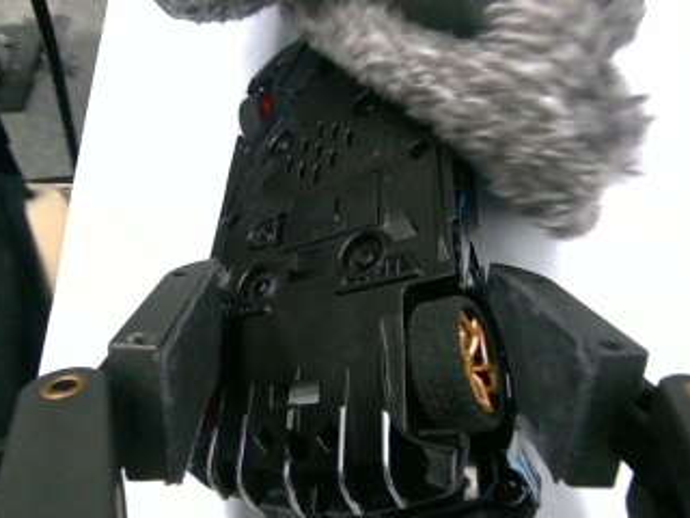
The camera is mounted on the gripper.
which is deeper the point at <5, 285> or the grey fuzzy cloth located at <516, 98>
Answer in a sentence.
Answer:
The more distant is the point at <5, 285>.
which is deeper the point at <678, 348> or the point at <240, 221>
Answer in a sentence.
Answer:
The more distant is the point at <678, 348>.
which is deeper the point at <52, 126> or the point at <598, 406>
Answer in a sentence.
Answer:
The more distant is the point at <52, 126>.
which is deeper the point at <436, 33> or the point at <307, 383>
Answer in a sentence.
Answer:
The more distant is the point at <436, 33>.
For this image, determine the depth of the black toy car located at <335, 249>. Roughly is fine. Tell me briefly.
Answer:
4 inches.
